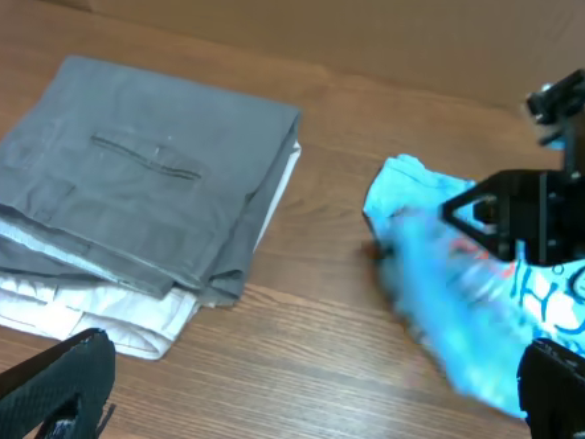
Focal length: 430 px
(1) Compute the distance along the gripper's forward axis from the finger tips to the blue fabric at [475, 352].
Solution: 26.0cm
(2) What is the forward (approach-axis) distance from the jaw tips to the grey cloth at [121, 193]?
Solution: 31.2cm
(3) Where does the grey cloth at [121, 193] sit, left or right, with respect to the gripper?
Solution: left
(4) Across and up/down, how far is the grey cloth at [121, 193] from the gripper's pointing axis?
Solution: left by 19.7cm, down by 10.6cm
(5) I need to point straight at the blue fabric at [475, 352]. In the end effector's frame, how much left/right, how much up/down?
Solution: right by 16.1cm, down by 26.3cm
